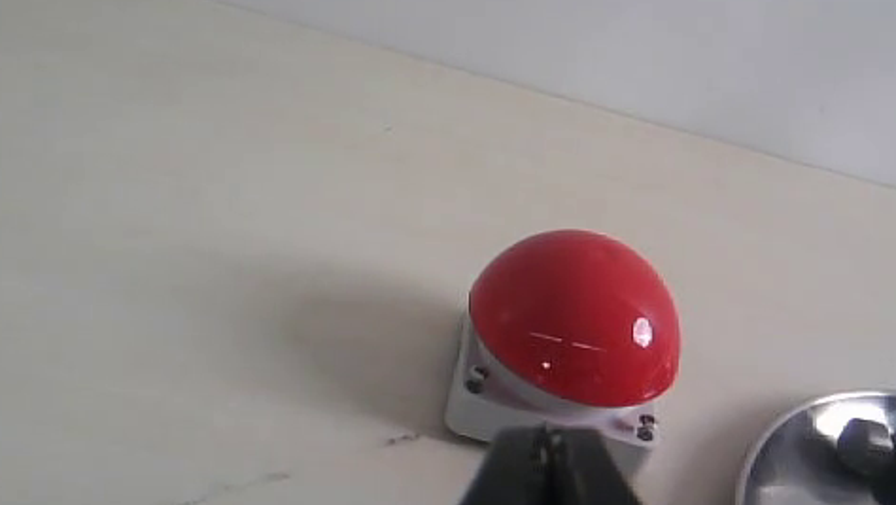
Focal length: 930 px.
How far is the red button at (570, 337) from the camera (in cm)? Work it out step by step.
Real span ~ 8.8 cm
Edges: (462, 332), (681, 344)
Apparent span = sqrt((681 - 462)**2 + (344 - 332)**2) = 219 px
Distance = focal length * real span / apparent span = 930 * 8.8 / 219 = 37.4 cm
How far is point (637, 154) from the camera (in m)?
0.642
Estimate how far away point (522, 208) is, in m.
0.539
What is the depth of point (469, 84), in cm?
65.7
